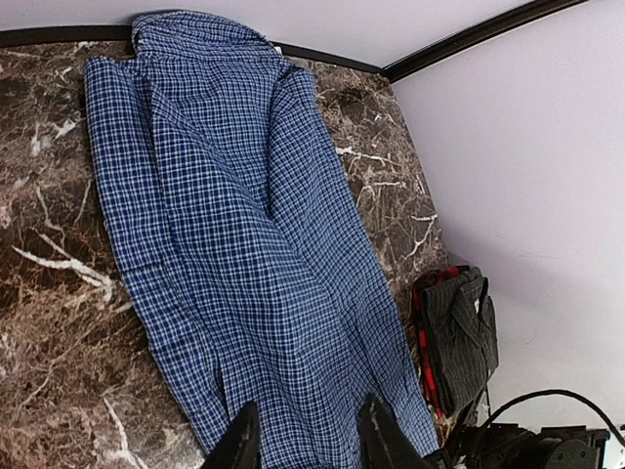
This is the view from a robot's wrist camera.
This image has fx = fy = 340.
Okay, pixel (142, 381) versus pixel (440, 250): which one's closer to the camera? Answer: Pixel (142, 381)
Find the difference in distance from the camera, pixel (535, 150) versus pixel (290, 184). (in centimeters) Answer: 19.5 centimetres
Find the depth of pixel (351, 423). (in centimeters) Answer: 31.2 centimetres
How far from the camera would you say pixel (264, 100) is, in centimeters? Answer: 34.5 centimetres
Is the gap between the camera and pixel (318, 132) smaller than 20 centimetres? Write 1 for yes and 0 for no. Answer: 0
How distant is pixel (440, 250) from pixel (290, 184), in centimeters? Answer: 39.9 centimetres
